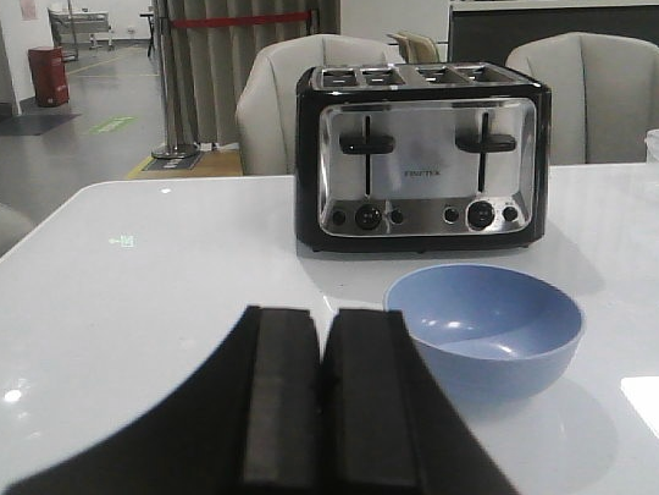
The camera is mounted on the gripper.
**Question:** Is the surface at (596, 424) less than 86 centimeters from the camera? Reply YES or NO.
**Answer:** YES

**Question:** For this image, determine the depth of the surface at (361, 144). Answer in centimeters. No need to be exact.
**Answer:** Roughly 58 centimeters.

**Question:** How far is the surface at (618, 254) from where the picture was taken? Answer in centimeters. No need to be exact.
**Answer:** Approximately 64 centimeters.

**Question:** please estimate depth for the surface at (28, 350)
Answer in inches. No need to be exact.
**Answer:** It's 19 inches away.

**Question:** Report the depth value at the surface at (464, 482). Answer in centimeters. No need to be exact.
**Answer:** Estimated at 7 centimeters.

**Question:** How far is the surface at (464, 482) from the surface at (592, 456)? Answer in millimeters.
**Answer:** The distance is about 344 millimeters.

